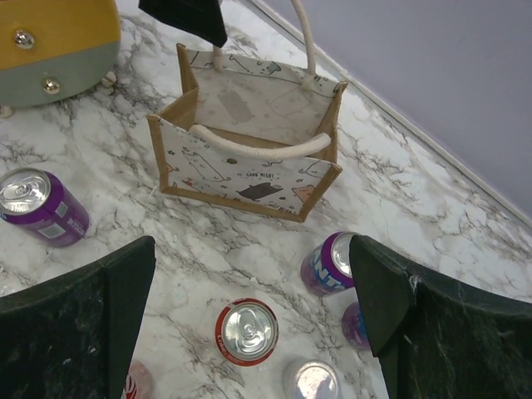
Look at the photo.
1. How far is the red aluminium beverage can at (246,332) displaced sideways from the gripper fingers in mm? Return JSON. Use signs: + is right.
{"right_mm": -13}
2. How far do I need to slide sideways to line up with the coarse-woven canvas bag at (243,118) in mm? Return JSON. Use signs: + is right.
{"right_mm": -26}
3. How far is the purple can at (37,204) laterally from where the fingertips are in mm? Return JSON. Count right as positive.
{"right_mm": -226}
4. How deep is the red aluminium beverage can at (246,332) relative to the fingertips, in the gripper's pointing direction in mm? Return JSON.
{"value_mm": 23}
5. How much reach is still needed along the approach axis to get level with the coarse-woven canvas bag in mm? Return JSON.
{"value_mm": 341}
